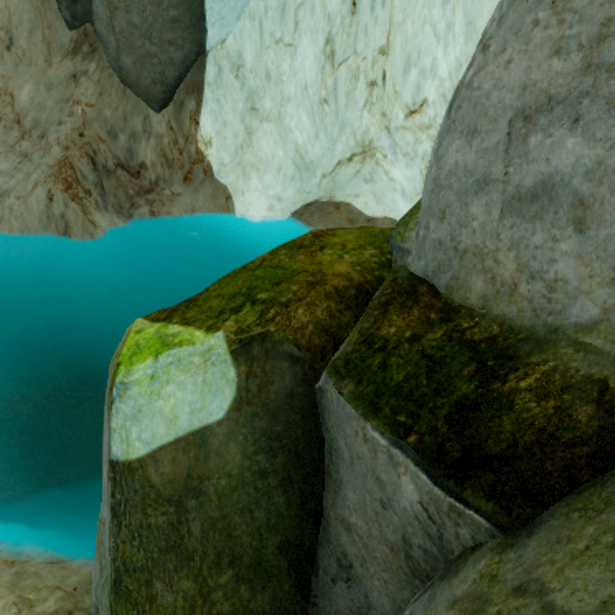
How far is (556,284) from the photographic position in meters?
3.65

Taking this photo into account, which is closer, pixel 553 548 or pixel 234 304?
pixel 553 548

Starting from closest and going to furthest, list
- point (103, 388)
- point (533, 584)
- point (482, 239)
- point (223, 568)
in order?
point (533, 584), point (482, 239), point (223, 568), point (103, 388)

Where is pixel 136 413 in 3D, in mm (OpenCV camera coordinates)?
(-1767, 1089, 5159)

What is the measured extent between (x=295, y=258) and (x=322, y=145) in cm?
1618

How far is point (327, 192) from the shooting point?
20754mm

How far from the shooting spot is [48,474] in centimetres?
1555

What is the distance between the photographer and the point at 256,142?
20382mm

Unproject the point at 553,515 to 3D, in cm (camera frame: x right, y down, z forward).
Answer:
(122, 105, 264)

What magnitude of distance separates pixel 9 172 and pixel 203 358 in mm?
16709

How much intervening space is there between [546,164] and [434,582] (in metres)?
2.77

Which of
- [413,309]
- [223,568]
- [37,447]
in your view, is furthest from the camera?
[37,447]

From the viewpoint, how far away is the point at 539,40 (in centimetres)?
395

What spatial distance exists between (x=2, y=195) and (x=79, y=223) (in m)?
2.94

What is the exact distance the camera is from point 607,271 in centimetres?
332

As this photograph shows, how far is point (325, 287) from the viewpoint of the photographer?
204 inches

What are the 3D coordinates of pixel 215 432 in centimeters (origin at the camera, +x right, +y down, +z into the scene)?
(-93, 127, 509)

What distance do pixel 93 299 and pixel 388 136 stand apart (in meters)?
12.5

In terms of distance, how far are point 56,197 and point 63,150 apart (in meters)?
1.83

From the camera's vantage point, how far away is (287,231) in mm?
20064

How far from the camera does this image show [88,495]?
12986 mm

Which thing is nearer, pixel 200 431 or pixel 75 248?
pixel 200 431

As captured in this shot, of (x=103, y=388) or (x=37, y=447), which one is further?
(x=103, y=388)
